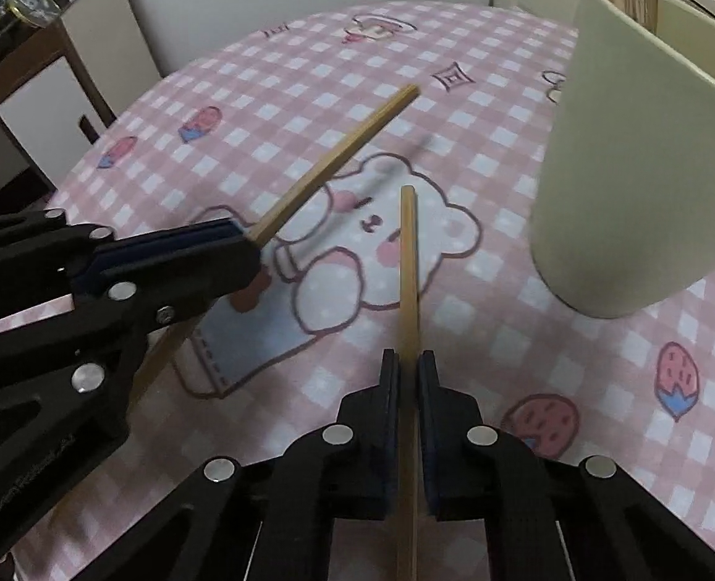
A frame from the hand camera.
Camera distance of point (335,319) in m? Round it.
Around 0.14 m

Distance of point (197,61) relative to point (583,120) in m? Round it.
Around 0.28 m

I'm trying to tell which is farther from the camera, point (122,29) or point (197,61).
Point (122,29)

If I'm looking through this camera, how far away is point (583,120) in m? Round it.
Around 0.08 m

